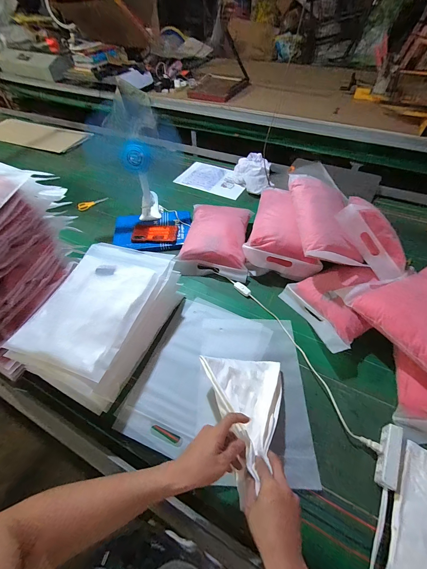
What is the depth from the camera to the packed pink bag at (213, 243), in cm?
82.4
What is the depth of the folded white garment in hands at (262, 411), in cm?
50.9
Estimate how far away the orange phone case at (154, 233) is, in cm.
87.3
